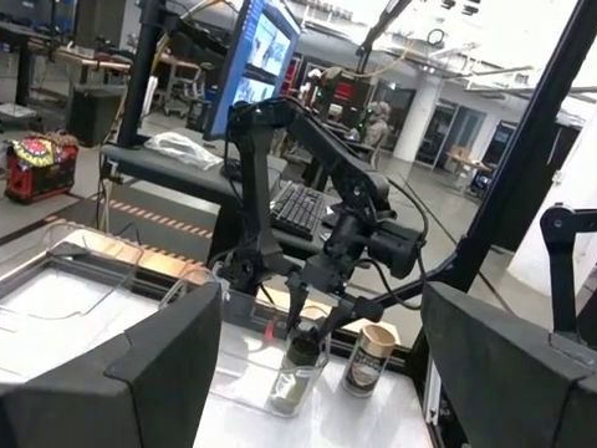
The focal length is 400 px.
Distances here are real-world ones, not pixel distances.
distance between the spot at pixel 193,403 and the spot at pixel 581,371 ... 0.07m
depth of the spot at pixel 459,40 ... 5.29m
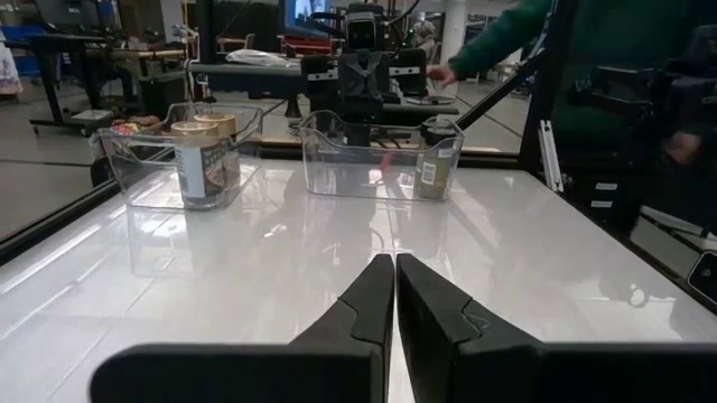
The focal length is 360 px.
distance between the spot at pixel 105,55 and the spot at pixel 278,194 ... 5.16m
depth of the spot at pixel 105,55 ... 4.37m
